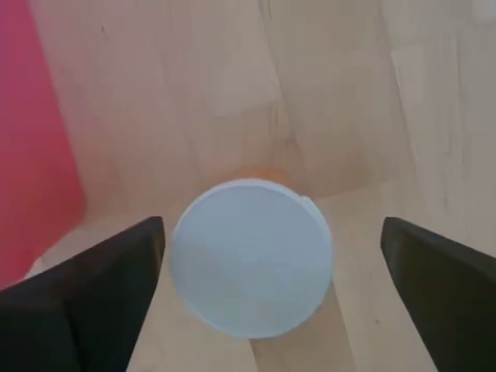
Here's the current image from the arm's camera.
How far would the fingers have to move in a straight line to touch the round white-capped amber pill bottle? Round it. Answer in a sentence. Distance from the claw tips to the round white-capped amber pill bottle is estimated at 2 cm.
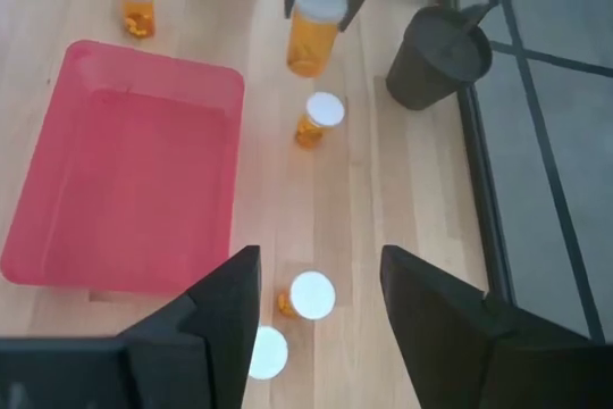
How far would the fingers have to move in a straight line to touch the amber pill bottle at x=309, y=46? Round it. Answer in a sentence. Distance from the claw tips to the amber pill bottle at x=309, y=46 is estimated at 26 cm.
